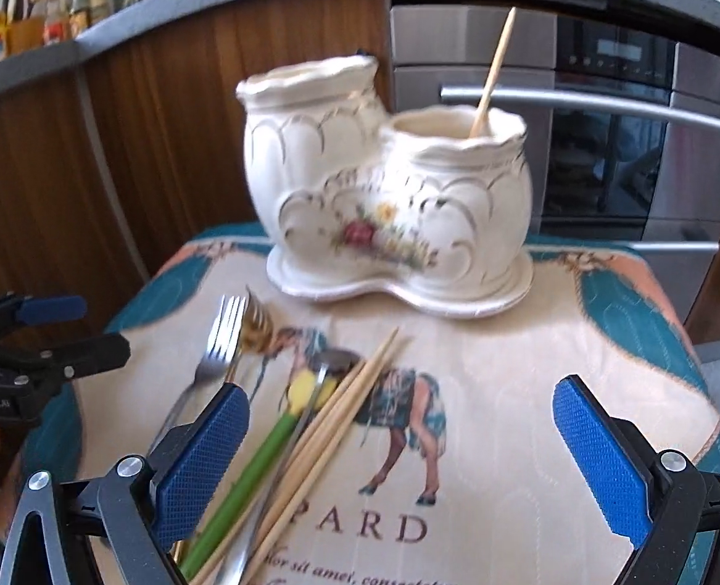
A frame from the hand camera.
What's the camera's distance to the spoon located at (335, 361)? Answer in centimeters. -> 22.1 centimeters
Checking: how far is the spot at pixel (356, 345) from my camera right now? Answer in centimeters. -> 23.1 centimeters
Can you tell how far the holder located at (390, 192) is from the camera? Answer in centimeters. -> 19.0 centimeters
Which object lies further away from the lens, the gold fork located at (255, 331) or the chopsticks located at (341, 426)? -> The gold fork
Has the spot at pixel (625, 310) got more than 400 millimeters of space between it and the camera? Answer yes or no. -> No
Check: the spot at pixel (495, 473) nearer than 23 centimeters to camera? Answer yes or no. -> Yes
